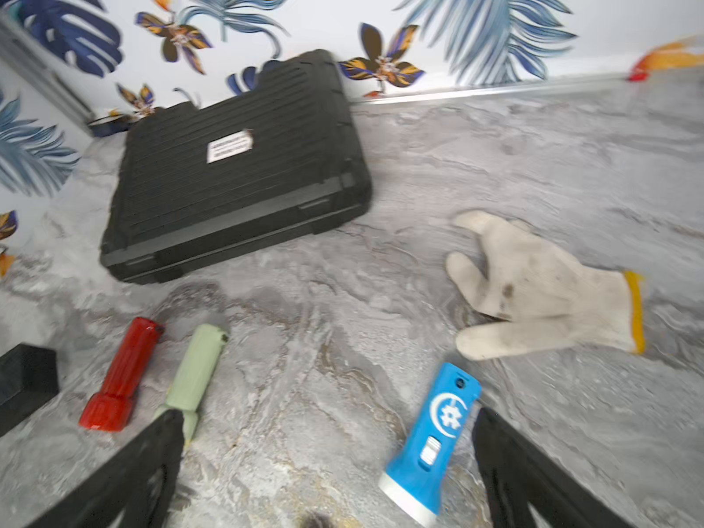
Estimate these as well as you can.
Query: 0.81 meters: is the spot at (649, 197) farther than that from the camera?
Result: No
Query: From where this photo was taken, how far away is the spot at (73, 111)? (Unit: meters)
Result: 0.625
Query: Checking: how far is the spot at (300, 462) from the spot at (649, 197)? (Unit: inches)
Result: 18.2
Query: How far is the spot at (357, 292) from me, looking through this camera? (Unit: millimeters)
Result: 366
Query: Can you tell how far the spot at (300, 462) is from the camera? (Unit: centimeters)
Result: 29.7
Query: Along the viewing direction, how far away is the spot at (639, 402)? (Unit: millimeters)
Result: 279
